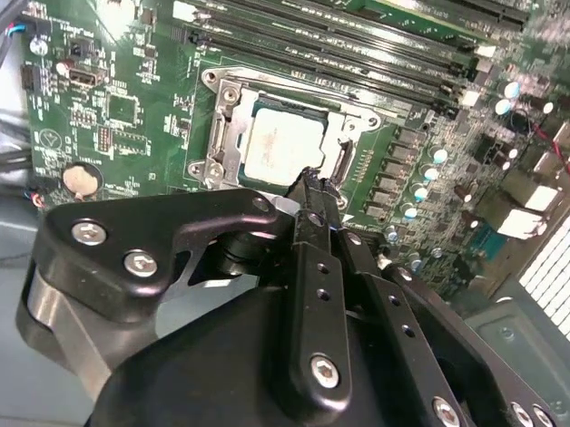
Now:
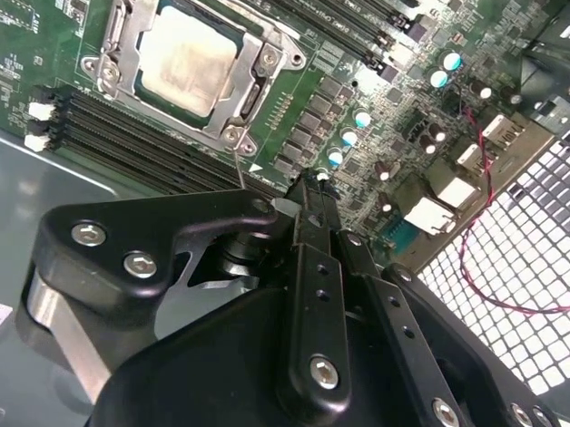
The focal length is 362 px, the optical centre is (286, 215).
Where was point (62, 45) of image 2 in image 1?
[170, 159]
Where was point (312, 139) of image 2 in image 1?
[396, 182]
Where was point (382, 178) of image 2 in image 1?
[466, 200]
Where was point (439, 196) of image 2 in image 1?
[526, 204]
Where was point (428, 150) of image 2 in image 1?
[504, 167]
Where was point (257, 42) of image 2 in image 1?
[339, 117]
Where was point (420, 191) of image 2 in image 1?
[502, 202]
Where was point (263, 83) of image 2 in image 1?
[347, 147]
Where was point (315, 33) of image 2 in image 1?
[384, 96]
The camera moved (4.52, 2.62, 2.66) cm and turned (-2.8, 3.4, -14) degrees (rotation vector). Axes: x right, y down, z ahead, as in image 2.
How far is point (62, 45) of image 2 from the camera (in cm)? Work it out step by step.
In image 1: (170, 159)
Lens distortion: small
With the camera's turn undone = (170, 159) rotated by (2.8, -3.4, 14) degrees = (165, 110)
Shift in x = 165 − 62 = 103 px
Pixels from centre = 165 − 286 = -121 px
Depth = (focal length × move right − pixels from centre × move ahead) ÷ shift = (362 × 4.52 − (-121) × 2.66) ÷ 103 = (1636.24 − (-321.86)) ÷ 103 = 1958.1 ÷ 103 = 19.0 cm
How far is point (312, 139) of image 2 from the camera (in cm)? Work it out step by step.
In image 1: (396, 182)
Lens distortion: small
With the camera's turn undone = (396, 182) rotated by (2.8, -3.4, 14) degrees = (380, 190)
Shift in x = 380 − 312 = 68 px
Pixels from centre = 380 − 286 = 94 px
Depth = (focal length × move right − pixels from centre × move ahead) ÷ shift = (362 × 4.52 − 94 × 2.66) ÷ 68 = (1636.24 − 250.04) ÷ 68 = 1386.2 ÷ 68 = 20.4 cm
